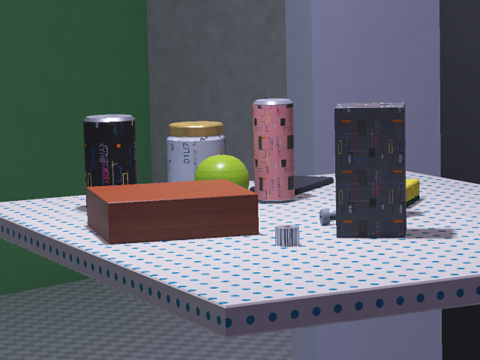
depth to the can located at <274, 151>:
6.7 ft.
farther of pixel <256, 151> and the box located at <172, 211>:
Pixel <256, 151>.
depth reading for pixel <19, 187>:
17.9 ft.
